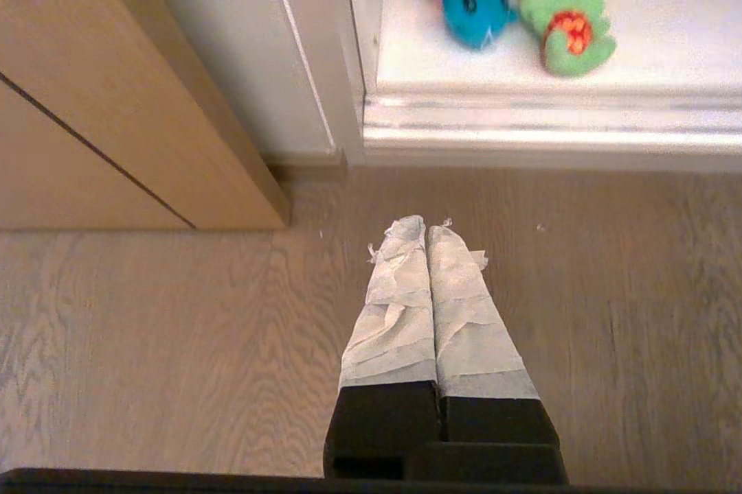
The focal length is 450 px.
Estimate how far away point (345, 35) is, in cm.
54.5
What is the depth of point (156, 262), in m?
0.768
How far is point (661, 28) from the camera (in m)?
0.737
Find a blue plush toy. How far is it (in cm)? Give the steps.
Location: (468, 26)
Opposite edges: (447, 24), (506, 24)
Size in the image = 506 − 447 = 59 px
Physical size ≈ 9.4 cm
Depth = focal length × physical size / size in the image = 450 × 9.4 / 59 = 71.7 cm
